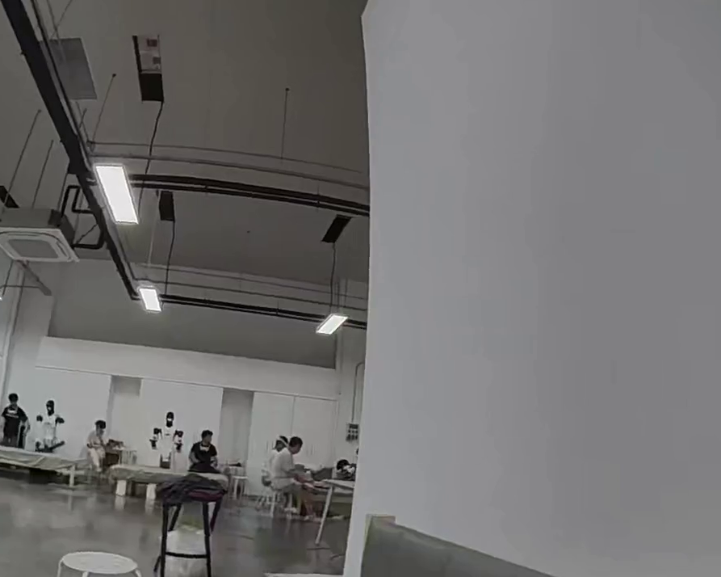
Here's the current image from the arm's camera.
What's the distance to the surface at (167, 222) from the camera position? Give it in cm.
833.5cm.

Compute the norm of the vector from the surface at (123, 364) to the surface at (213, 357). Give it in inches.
Best guess: 67.8in.

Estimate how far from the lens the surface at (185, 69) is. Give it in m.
It's about 5.136m away.

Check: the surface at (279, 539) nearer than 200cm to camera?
No

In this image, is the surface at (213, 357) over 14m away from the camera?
No

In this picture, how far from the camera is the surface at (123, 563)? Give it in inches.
The camera is 53.4in from the surface at (123, 563).

